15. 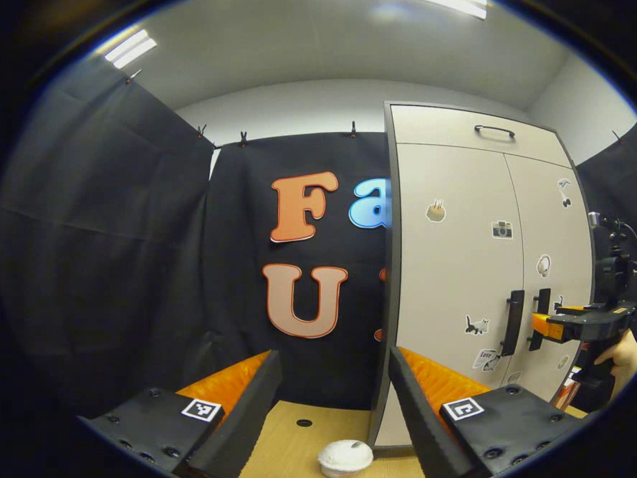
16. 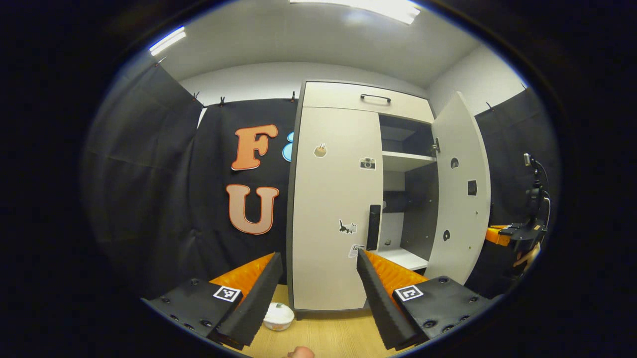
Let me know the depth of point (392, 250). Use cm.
Approximately 65.9 centimeters
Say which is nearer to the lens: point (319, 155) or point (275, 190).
Point (319, 155)
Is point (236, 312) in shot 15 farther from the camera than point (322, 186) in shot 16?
Yes
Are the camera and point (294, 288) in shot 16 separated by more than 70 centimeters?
No
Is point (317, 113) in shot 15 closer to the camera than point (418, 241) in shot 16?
No
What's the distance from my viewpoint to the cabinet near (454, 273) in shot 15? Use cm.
Approximately 35.5 centimeters
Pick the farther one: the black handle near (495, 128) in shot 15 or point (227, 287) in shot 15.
Point (227, 287) in shot 15
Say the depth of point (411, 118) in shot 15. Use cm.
Approximately 44.5 centimeters
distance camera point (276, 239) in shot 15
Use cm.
Approximately 92.2 centimeters
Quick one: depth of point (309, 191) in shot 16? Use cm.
Approximately 43.9 centimeters
